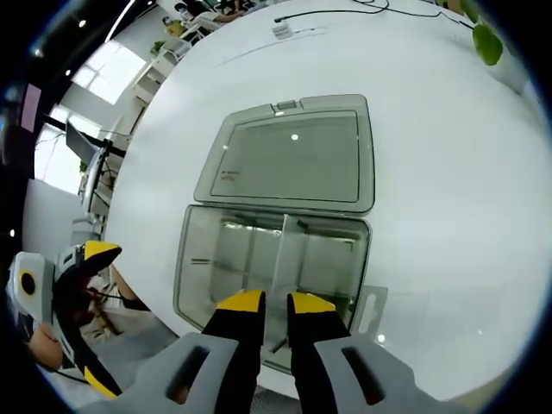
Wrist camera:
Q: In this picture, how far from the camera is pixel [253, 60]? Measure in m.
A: Around 0.280 metres
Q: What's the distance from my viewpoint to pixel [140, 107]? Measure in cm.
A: Around 322.1 centimetres
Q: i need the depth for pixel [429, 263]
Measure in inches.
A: Around 4.2 inches
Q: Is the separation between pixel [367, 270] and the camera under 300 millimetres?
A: Yes
